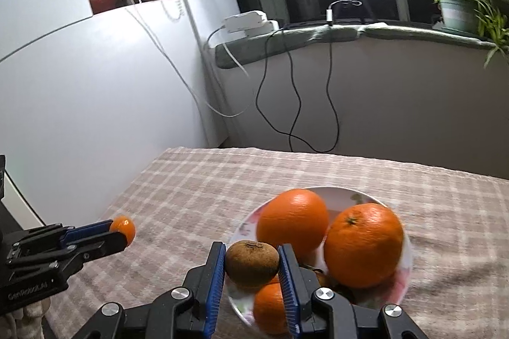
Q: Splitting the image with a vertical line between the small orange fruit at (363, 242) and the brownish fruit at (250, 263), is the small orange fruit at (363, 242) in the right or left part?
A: right
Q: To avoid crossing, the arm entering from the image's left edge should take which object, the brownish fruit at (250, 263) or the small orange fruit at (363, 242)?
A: the brownish fruit
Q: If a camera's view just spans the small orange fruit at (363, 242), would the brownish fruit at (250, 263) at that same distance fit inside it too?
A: yes
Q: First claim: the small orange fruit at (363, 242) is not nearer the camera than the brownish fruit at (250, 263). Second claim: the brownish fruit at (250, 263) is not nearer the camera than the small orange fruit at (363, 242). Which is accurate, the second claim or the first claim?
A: the first claim
